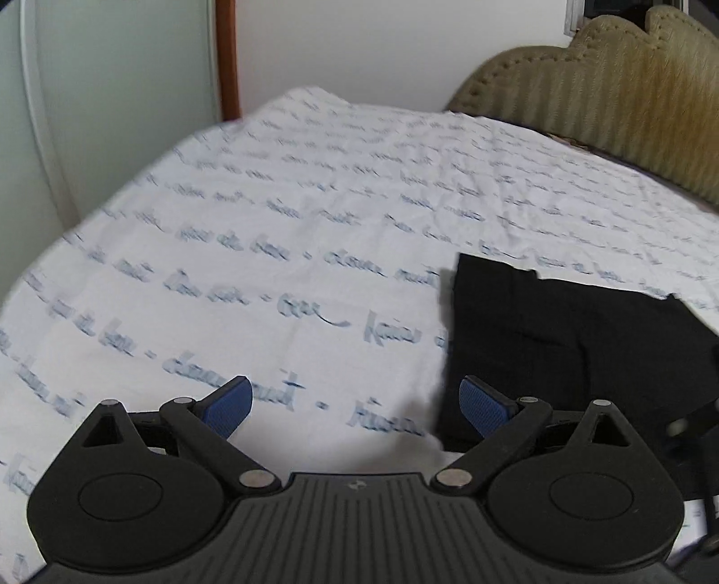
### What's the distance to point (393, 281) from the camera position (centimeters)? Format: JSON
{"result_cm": 25.6}

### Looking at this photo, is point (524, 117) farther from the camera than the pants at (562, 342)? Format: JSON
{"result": true}

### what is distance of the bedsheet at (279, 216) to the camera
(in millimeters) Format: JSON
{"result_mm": 309}

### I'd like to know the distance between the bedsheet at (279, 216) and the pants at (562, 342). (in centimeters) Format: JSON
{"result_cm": 26.7}

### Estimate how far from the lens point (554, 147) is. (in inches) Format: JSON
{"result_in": 23.8}

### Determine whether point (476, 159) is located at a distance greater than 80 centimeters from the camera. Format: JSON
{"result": false}

